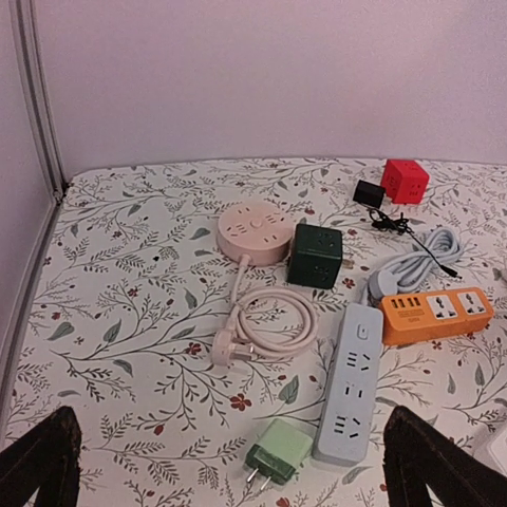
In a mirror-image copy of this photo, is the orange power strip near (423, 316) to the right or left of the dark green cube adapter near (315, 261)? left
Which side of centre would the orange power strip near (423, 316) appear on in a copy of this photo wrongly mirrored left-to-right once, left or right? left
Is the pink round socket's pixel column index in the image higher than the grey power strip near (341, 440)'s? no
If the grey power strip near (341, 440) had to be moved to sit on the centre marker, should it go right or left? left
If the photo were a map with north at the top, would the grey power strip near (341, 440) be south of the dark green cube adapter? yes
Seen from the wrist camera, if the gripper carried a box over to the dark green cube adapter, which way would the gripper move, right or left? right
